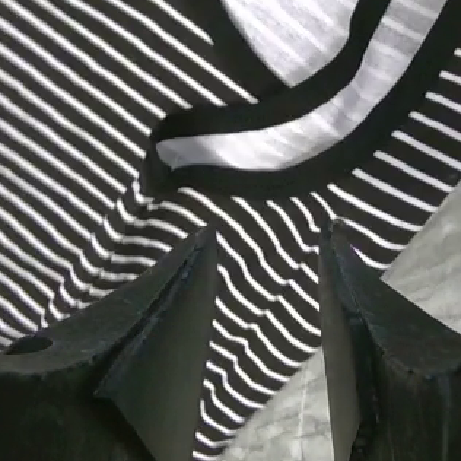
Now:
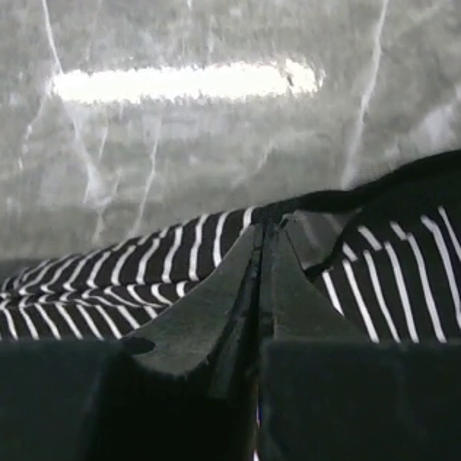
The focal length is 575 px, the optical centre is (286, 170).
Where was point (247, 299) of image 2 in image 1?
on the gripper
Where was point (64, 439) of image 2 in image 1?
on the gripper
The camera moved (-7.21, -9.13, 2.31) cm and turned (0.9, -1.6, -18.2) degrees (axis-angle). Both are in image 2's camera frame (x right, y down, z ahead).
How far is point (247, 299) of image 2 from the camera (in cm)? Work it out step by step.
Match in image 1: it moves with the camera, so can't triangulate
Depth by eye ≈ 10.0 cm
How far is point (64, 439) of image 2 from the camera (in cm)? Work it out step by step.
Match in image 1: it moves with the camera, so can't triangulate
Depth by eye ≈ 3.1 cm
